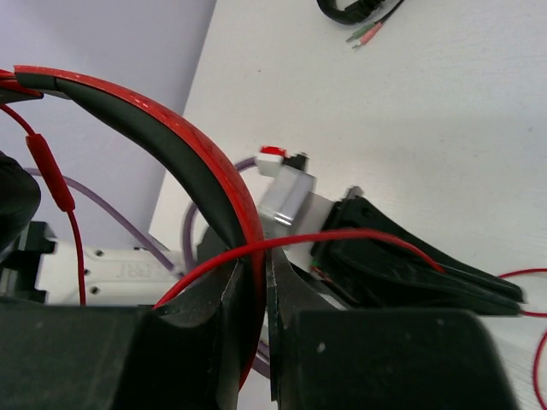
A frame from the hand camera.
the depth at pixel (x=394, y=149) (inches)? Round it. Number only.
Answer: 16
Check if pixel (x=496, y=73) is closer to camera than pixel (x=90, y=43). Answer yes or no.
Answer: yes
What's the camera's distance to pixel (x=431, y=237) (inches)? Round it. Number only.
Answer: 14
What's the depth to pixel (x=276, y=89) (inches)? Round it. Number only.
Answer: 24
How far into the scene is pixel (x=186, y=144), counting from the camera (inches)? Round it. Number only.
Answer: 4
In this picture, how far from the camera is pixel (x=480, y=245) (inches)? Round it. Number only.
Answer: 12
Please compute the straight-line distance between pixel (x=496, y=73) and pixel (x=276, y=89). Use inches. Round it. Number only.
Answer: 14
